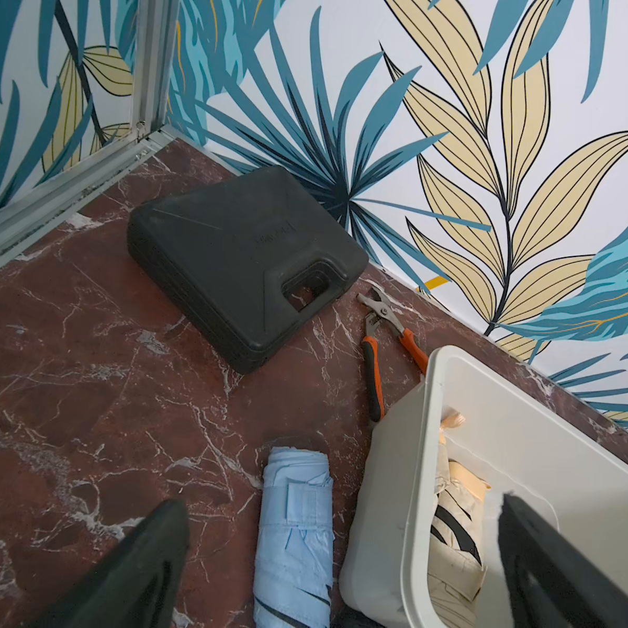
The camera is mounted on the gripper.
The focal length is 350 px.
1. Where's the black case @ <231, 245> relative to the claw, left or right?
Left.
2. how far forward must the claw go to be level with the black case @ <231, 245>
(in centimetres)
30.4 cm.
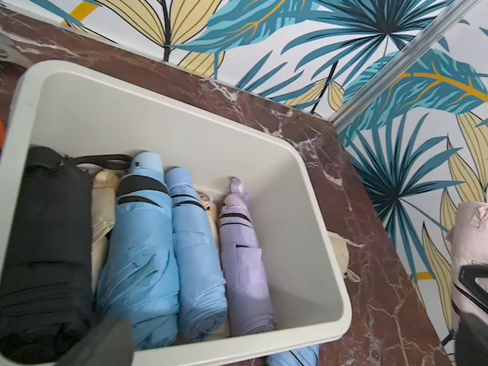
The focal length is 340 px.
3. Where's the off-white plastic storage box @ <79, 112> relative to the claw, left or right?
Left.
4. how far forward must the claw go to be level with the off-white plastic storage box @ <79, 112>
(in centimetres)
20.9 cm.
